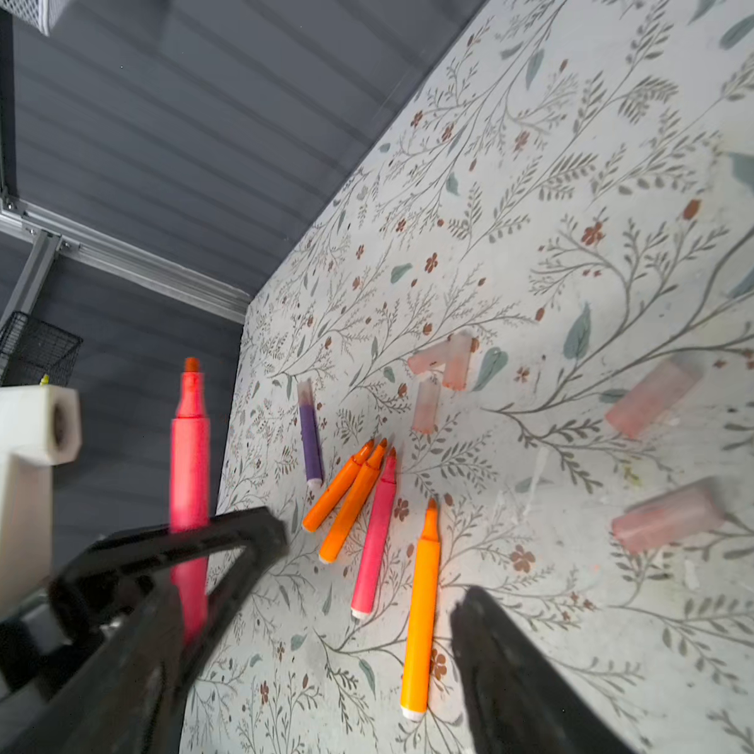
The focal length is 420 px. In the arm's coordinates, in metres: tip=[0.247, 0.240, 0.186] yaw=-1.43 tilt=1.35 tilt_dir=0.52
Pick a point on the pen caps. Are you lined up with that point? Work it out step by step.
Pen caps: at (652, 399)
Spot straight below the gripper: (692, 655)
Error right in the picture ≈ 0.033 m, ignoring height (the point only appears left of the landing spot because of the viewpoint)
Error up in the picture ≈ 0.090 m
Picture right, in the arm's axes = (cos(yaw), sin(yaw)) = (cos(-1.43), sin(-1.43)) = (0.140, -0.990)
Picture up, in the arm's axes = (-sin(yaw), cos(yaw)) = (0.990, 0.140)
Move = error right × picture right + error up × picture up = 0.033 × (0.140, -0.990) + 0.090 × (0.990, 0.140) = (0.094, -0.020) m
Goal = tip + move = (0.247, 0.240) + (0.094, -0.020) = (0.341, 0.220) m
Distance to move = √(0.094² + (-0.020)²) = 0.096 m
Lined up (within 0.02 m)? 0.096 ≥ 0.02, so no
